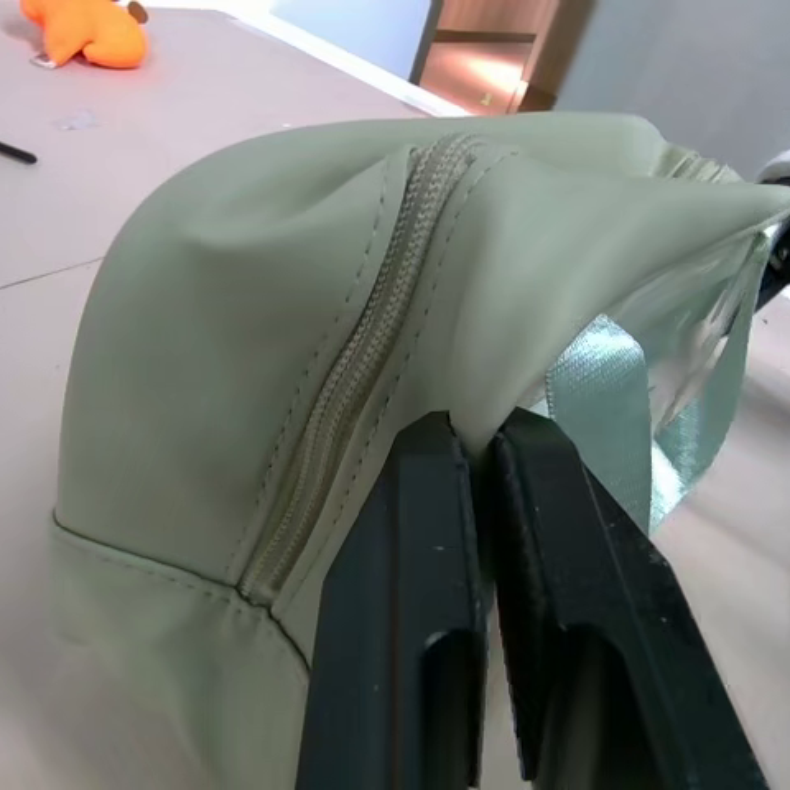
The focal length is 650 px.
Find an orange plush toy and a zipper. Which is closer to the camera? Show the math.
Orange plush toy: pixel (99, 28), depth ≈ 49.1 cm
Zipper: pixel (441, 163), depth ≈ 10.5 cm
Comparison: 10.5 < 49.1
Answer: zipper
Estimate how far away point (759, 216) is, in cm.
13.9
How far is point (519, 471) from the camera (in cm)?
7.3
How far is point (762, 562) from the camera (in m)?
0.30
